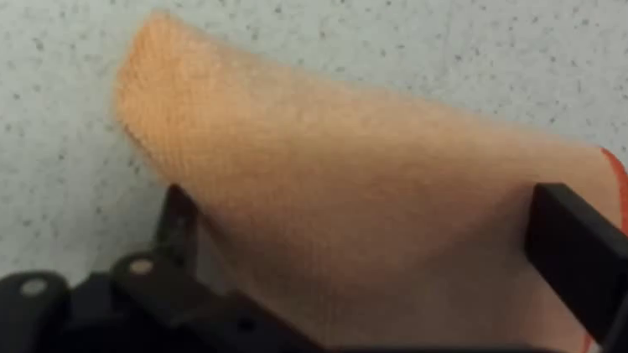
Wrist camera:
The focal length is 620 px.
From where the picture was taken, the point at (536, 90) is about 0.202 m away.
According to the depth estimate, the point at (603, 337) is 0.140 m from the camera.
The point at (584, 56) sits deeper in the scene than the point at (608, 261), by 0.070 m.
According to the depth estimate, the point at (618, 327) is 0.099 m from the camera.
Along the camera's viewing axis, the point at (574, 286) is 0.147 m out.
